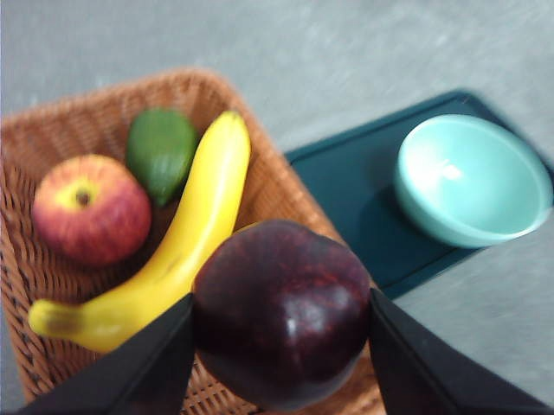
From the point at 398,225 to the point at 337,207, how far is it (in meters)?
0.06

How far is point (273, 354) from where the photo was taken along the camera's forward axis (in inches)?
3.93

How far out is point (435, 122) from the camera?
13.61 inches

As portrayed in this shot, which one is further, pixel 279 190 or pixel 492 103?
pixel 492 103

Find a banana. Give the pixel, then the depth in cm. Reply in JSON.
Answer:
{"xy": [173, 251], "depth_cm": 25.9}

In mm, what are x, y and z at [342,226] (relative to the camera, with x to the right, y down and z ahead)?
(51, 16, 341)

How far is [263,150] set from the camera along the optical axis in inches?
11.74

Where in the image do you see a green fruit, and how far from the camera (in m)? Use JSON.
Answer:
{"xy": [160, 151], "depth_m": 0.286}

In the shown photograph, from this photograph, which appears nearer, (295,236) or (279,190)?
(295,236)

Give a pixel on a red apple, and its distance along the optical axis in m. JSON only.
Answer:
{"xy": [91, 207], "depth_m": 0.241}

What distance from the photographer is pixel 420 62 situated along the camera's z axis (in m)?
0.48

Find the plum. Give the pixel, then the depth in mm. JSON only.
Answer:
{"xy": [281, 311], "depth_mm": 101}

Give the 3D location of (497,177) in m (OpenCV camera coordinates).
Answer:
(0.193, -0.027, 0.358)

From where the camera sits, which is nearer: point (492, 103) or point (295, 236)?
point (295, 236)

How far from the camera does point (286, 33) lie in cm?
47.6

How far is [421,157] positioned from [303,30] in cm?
23.2

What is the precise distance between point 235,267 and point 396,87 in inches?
15.61

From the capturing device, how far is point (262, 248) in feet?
0.37

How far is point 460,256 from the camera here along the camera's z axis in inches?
13.39

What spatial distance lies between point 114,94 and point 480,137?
313 mm

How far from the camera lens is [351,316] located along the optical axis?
0.344 ft
